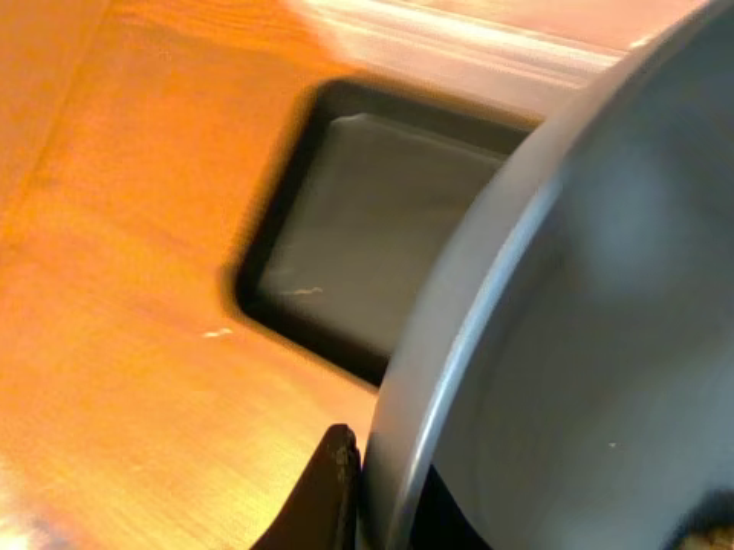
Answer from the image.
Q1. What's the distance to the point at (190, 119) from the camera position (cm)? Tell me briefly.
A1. The depth of the point at (190, 119) is 46.5 centimetres.

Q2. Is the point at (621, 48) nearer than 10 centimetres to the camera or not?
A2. no

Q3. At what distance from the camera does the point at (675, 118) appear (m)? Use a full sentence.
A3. In camera coordinates, the point at (675, 118) has a depth of 0.108 metres.

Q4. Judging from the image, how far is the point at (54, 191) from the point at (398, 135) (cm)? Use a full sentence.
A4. In the real scene, the point at (54, 191) and the point at (398, 135) are separated by 38.0 centimetres, point to point.

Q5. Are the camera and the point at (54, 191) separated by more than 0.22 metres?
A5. yes

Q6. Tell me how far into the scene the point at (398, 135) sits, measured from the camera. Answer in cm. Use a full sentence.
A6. The point at (398, 135) lies at roughly 37.8 centimetres from the camera.

